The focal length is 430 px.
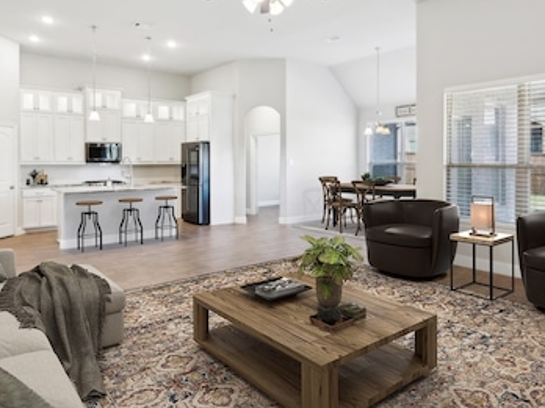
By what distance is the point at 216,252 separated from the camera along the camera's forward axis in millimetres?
5929

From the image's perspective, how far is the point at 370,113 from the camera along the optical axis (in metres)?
9.86

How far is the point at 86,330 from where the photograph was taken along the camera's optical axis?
268cm

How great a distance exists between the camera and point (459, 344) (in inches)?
121

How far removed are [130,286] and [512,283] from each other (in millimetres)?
3651

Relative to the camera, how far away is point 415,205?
4.99 metres

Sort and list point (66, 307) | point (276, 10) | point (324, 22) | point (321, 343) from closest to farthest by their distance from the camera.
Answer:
1. point (321, 343)
2. point (66, 307)
3. point (276, 10)
4. point (324, 22)

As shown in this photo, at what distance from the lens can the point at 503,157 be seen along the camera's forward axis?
4.81 meters

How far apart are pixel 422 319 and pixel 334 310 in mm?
509

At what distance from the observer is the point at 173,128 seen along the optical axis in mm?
9476

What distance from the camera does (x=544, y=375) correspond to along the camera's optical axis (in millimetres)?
2693

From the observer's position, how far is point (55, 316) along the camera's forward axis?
263 cm

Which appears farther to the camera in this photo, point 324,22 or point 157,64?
point 157,64

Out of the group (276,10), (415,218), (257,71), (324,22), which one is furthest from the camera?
(257,71)

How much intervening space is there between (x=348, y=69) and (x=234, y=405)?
7.83 meters

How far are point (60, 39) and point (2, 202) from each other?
9.34 feet

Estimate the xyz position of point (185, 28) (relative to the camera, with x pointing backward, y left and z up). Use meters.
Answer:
(-6.35, 1.35, 2.72)

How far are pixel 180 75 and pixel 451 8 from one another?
21.3 feet

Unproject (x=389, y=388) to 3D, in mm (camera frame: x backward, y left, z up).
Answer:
(-2391, -605, -955)

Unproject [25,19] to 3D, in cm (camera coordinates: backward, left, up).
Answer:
(-580, 354, 266)

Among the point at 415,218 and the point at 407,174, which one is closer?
the point at 415,218

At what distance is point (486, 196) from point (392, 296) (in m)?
1.83

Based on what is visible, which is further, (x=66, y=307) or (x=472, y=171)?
(x=472, y=171)
